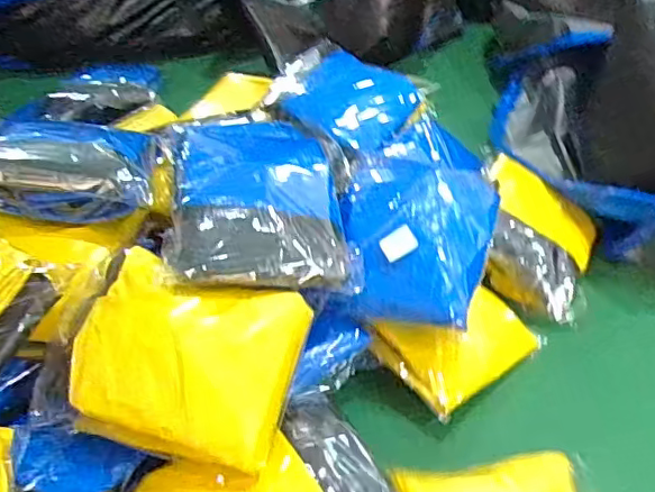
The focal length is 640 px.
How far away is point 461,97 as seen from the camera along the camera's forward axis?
56.19 inches

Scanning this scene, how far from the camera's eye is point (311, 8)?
1439 millimetres

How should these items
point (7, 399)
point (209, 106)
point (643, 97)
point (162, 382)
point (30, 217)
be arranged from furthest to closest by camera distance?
point (209, 106)
point (643, 97)
point (30, 217)
point (7, 399)
point (162, 382)

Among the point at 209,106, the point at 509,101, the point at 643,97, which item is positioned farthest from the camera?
the point at 209,106

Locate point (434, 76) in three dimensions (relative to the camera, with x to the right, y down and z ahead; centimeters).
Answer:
(24.5, -38.7, 147.0)

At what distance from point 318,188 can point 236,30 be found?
1.148 metres

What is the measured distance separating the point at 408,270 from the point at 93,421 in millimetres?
381

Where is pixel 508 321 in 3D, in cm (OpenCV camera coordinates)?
(23.6, 9.9, 83.5)

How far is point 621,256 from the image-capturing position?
97.7cm

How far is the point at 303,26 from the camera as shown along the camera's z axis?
1.444 metres

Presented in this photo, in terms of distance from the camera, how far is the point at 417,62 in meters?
1.448

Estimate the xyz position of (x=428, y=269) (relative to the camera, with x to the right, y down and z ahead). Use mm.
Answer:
(119, 27, 753)

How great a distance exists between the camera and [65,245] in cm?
82.6

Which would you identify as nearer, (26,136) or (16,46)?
(26,136)

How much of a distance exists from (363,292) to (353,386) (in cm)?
10.9

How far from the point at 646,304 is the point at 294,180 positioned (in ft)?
1.742

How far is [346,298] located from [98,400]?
0.286 metres

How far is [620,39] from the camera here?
98.9cm

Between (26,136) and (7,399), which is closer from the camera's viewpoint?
(7,399)

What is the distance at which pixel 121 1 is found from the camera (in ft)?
5.275

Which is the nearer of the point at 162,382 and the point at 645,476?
the point at 162,382

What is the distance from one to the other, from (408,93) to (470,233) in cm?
46.6

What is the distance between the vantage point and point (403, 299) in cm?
74.2
